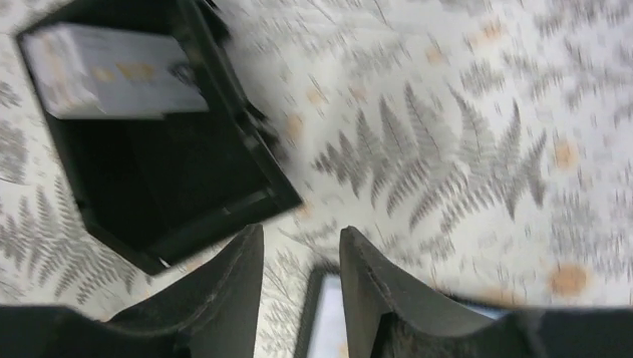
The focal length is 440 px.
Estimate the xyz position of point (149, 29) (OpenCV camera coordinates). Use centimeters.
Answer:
(-12.3, -11.0, 31.6)

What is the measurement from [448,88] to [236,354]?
0.841 feet

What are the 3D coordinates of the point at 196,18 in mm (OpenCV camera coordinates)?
(-71, -94, 251)

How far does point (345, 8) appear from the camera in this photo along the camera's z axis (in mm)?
318

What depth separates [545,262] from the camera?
28.7 cm

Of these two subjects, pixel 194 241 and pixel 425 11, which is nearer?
pixel 194 241

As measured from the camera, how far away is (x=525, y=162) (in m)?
0.29

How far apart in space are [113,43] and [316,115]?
14.6 centimetres

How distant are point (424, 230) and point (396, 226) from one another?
1.9 cm

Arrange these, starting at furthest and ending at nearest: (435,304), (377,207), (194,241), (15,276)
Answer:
1. (15,276)
2. (377,207)
3. (194,241)
4. (435,304)

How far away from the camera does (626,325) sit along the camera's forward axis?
0.03 m

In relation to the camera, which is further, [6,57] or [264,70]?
[6,57]

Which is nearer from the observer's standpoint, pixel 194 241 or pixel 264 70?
pixel 194 241

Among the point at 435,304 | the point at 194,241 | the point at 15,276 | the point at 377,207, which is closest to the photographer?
the point at 435,304

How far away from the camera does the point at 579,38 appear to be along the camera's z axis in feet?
0.95

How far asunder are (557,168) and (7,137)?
1.405 ft

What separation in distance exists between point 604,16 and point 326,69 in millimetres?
187

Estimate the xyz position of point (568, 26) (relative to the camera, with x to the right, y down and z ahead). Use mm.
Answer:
(168, -102, 293)

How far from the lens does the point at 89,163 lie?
0.900 feet

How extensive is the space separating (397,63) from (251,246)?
0.746ft

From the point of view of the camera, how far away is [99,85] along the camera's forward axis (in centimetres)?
26.4

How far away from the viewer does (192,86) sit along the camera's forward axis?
325 millimetres

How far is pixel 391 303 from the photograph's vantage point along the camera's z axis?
0.264ft
